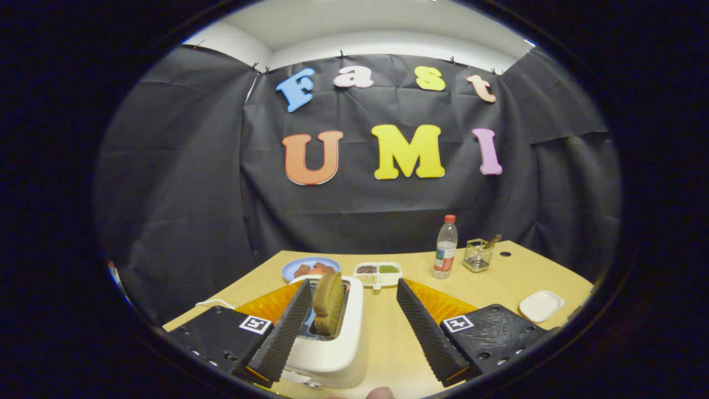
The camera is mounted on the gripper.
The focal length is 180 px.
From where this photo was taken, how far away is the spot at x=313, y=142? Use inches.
From the lens, the spot at x=313, y=142 is about 33.4 inches away.

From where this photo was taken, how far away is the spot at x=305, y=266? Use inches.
From the lens, the spot at x=305, y=266 is about 23.3 inches away.

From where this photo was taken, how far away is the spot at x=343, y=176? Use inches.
From the lens, the spot at x=343, y=176 is about 33.7 inches away.

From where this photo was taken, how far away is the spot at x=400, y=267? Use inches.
From the lens, the spot at x=400, y=267 is about 23.0 inches away.

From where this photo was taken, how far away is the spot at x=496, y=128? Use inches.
From the lens, the spot at x=496, y=128 is about 29.7 inches away.

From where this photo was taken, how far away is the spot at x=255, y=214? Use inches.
From the lens, the spot at x=255, y=214 is about 32.0 inches away.

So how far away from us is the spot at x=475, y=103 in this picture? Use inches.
The camera sees the spot at x=475, y=103 at a depth of 29.9 inches.

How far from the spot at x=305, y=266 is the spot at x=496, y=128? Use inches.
In the real scene, the spot at x=496, y=128 and the spot at x=305, y=266 are separated by 51.8 inches, point to point.

